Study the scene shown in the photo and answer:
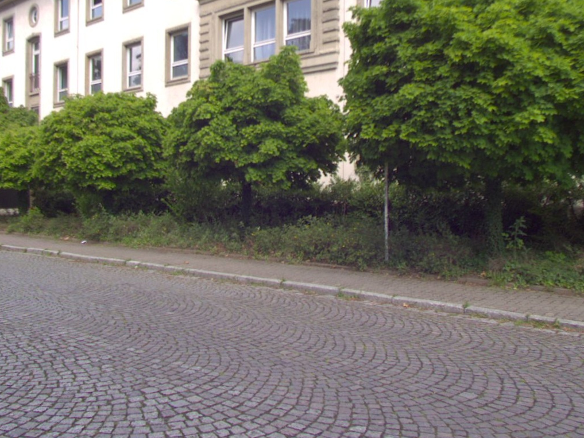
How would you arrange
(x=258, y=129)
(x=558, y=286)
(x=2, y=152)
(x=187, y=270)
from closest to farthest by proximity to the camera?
(x=558, y=286)
(x=187, y=270)
(x=258, y=129)
(x=2, y=152)

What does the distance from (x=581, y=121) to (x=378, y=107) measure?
302cm

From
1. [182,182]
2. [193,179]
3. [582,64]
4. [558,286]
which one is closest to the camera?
[582,64]

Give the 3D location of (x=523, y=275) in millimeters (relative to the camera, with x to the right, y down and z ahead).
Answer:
(3537, 835, 9312)

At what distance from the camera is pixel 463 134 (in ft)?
28.1

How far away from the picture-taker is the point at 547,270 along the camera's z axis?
9.34 m

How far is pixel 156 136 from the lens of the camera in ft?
55.2

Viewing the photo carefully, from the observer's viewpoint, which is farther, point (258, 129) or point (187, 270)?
point (258, 129)

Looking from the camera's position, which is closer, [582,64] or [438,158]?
[582,64]

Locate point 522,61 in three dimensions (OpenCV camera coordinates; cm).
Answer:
(317, -212, 815)

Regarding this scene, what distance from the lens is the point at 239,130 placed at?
12.5 metres

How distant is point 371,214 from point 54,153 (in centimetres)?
937

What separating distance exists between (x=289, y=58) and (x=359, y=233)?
13.6ft

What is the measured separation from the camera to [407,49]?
902 centimetres

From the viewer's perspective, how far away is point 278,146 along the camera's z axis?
12.0 meters

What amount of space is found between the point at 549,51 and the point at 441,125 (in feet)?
5.86

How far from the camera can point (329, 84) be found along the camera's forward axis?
690 inches

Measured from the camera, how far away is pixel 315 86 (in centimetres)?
1770

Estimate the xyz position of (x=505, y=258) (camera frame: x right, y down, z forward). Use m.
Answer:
(3.63, 0.64, 10.32)

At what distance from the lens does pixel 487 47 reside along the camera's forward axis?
8.29 m

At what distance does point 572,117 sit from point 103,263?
9865 mm

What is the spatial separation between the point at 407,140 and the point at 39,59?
82.4 feet

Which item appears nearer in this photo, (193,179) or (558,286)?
(558,286)
